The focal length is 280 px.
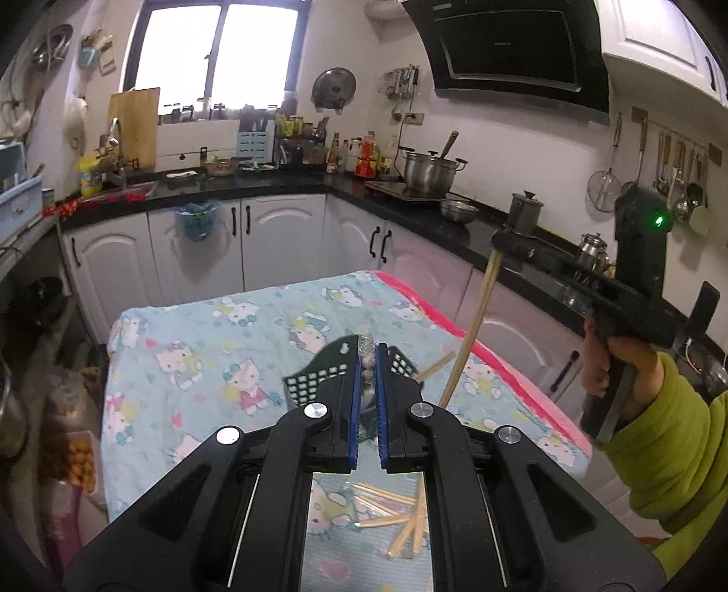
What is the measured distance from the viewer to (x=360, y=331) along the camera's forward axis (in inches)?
24.35

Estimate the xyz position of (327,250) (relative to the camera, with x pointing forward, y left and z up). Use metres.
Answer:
(1.401, 0.180, 0.201)

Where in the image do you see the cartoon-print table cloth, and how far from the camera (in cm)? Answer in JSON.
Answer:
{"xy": [205, 336], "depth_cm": 51.7}

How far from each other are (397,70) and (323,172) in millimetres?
867

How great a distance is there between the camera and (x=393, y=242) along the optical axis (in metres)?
0.986

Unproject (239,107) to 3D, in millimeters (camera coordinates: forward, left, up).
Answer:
(1297, 743, 1089)

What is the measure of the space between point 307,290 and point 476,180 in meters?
1.015

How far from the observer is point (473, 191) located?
1.259 meters

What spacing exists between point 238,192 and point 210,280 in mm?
414

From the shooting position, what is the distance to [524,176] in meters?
1.009

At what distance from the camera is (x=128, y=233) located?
2.662 feet

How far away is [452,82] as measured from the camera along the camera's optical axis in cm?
104.5

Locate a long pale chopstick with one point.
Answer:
(471, 335)

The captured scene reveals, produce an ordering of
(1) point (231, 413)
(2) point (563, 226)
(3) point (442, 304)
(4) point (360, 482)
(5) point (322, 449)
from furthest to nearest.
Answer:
(2) point (563, 226) → (3) point (442, 304) → (1) point (231, 413) → (4) point (360, 482) → (5) point (322, 449)

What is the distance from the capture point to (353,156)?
154.2cm

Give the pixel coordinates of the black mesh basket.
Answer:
(314, 375)

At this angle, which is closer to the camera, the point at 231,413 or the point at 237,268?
the point at 231,413

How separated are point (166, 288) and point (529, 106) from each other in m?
1.797

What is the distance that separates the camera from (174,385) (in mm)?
394

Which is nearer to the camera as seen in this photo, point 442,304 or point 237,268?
point 442,304
